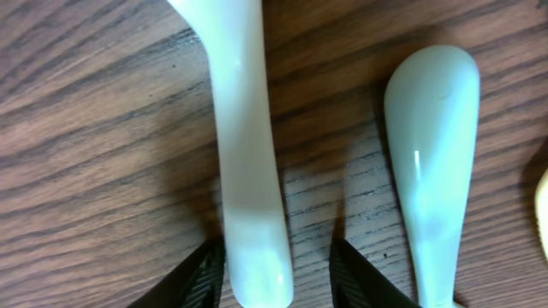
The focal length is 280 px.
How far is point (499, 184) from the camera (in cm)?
8.3
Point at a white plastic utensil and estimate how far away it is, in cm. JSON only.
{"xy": [432, 90], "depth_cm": 5.9}
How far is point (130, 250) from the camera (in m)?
0.10
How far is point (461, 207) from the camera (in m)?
0.08
